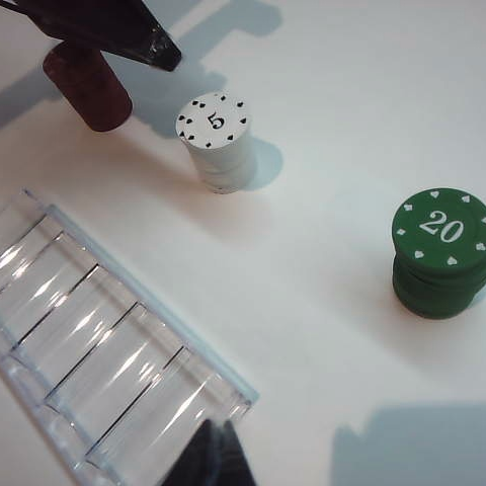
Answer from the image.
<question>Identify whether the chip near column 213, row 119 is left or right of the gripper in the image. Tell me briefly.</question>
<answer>Left!</answer>
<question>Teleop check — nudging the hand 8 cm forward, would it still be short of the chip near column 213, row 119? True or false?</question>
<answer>true</answer>
